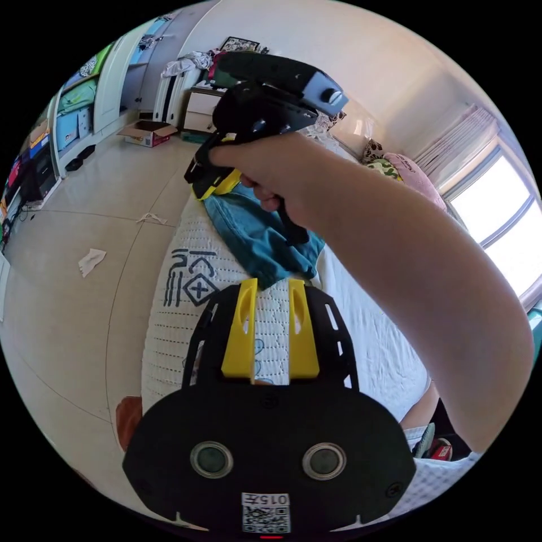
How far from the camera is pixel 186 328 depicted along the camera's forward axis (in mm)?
164

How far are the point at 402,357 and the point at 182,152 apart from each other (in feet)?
6.051

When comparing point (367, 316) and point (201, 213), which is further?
point (367, 316)

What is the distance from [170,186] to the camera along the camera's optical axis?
31.66 inches

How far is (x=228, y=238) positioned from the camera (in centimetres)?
23.1

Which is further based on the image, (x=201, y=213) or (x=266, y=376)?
(x=201, y=213)

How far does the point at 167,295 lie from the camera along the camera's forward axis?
180mm

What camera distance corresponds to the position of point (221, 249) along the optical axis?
0.224 m

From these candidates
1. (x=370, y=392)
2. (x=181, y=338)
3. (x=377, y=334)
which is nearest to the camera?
(x=181, y=338)

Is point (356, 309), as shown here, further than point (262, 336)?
Yes

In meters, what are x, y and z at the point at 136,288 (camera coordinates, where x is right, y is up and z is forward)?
(-0.590, -0.056, 0.528)

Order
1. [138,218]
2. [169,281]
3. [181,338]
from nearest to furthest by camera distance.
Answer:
1. [181,338]
2. [169,281]
3. [138,218]

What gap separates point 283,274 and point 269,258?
31 millimetres

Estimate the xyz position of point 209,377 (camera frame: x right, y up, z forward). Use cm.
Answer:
(-2.8, -4.4, 5.6)

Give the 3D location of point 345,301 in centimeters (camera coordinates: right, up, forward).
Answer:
(14.2, -5.1, 29.3)

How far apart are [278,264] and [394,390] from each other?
1.362 ft

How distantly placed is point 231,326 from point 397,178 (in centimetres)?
199.8

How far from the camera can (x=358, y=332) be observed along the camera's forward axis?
0.905 ft

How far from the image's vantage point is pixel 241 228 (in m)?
0.244

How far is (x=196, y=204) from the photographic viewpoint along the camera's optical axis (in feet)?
0.833

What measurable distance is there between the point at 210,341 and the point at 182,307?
132 millimetres

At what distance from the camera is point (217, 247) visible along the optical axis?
0.224 m

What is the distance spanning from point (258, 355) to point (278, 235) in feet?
0.607
